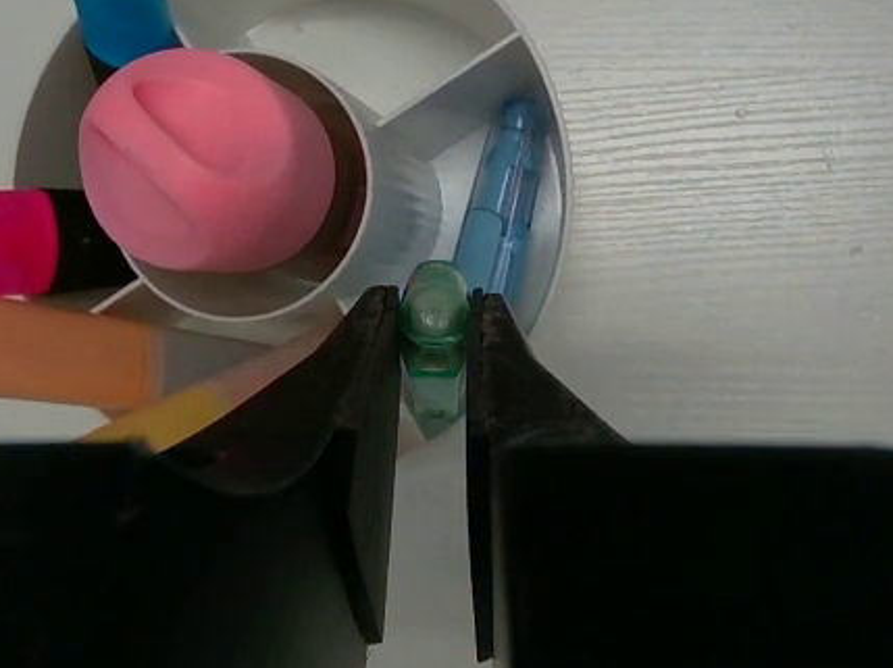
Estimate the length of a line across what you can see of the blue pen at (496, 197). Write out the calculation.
True size ≈ 2.1 cm
Edges: (471, 193), (532, 203)
Apparent size = sqrt((532 - 471)^2 + (203 - 193)^2) = 62 px
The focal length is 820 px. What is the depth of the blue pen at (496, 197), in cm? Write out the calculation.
Distance = focal length * true size / apparent size = 820 * 2.1 / 62 = 27.8 cm
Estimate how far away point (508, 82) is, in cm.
27.1
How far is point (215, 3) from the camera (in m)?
0.284
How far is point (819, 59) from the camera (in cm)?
28.4
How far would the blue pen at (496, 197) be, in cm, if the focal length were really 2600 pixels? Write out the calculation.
Distance = focal length * true size / apparent size = 2600 * 2.1 / 62 = 88.1 cm
